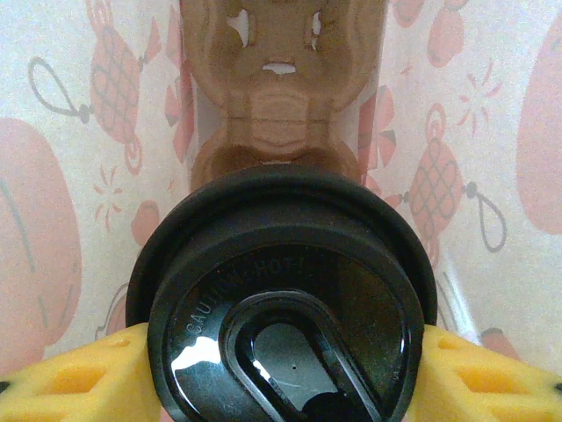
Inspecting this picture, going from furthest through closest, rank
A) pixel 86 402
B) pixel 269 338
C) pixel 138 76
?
pixel 138 76, pixel 269 338, pixel 86 402

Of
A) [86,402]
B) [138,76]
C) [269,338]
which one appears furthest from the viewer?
[138,76]

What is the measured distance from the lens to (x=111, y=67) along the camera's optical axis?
0.362 feet

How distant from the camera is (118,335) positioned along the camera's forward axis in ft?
0.278

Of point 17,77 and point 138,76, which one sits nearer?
point 17,77

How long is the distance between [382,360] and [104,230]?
92 mm

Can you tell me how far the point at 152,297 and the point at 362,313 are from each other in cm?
5.5

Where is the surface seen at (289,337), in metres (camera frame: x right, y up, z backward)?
(0.002, -0.028, -0.079)

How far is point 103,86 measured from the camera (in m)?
0.107

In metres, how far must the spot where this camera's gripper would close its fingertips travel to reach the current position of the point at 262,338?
0.016

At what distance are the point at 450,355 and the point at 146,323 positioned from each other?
2.94 inches

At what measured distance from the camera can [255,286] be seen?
0.077 metres

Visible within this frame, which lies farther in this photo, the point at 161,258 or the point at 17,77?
the point at 161,258

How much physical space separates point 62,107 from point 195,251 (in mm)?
51

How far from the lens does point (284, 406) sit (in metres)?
0.083

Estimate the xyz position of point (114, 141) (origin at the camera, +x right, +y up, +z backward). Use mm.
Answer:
(-57, 24, -117)

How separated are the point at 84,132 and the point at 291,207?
2.52 inches

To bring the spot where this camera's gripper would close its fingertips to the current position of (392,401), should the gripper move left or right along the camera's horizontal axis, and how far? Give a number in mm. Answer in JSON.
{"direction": "right", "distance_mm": 27}

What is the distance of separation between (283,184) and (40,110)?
5.7 centimetres

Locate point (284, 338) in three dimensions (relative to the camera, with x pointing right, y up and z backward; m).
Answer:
(0.001, -0.029, -0.079)

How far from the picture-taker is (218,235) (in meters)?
0.076

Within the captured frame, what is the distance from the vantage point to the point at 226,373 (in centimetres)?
8.1

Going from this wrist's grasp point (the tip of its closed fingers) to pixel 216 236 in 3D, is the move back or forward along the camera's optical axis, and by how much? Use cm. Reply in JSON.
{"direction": "back", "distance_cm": 1.8}

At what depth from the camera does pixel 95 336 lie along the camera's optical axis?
0.108 metres

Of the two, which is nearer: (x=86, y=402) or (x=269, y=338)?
(x=86, y=402)

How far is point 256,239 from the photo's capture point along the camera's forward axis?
2.86 inches

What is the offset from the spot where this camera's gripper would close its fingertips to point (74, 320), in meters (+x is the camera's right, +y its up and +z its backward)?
(-0.058, 0.006, -0.003)
